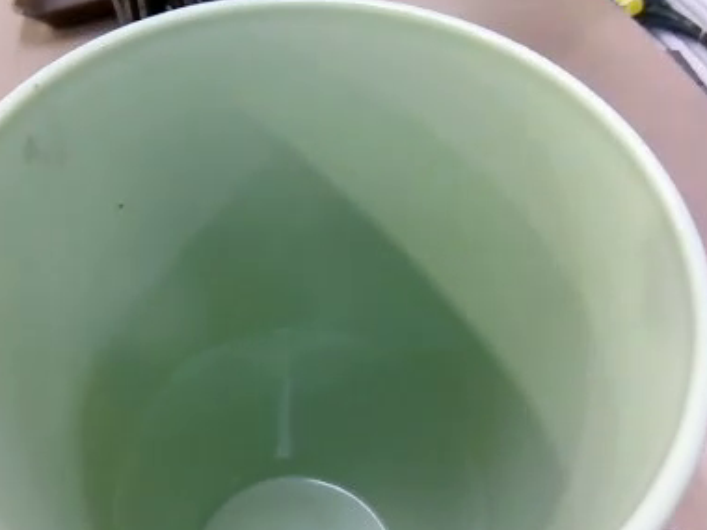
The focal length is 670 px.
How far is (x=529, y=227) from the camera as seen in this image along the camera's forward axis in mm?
108

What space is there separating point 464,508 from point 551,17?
38.5 centimetres

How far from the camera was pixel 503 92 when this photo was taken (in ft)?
0.327

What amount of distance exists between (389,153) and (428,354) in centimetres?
4.6

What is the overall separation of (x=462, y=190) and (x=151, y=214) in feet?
0.181

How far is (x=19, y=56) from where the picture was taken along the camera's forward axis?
0.446 metres

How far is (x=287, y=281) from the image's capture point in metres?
0.141

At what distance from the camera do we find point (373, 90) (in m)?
0.110

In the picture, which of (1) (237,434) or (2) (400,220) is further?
(1) (237,434)

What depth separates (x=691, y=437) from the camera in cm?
6.8

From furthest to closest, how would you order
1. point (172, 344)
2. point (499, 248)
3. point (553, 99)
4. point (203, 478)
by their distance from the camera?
point (203, 478)
point (172, 344)
point (499, 248)
point (553, 99)

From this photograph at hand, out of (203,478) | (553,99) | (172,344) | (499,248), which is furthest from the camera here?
(203,478)

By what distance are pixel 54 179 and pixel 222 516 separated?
0.109 m

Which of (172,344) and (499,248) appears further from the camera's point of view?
(172,344)

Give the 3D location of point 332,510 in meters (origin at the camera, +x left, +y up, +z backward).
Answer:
(0.004, -0.065, -0.172)

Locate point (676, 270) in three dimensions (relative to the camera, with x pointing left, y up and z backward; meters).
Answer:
(-0.042, -0.001, -0.081)

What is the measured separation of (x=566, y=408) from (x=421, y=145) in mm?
51

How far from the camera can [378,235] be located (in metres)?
0.129

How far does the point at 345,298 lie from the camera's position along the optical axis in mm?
143

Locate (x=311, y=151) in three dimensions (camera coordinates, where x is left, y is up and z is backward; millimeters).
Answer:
(7, 20, -120)

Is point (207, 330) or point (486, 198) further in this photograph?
point (207, 330)

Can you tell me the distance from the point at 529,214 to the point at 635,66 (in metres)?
0.350

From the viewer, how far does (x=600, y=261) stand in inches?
3.84
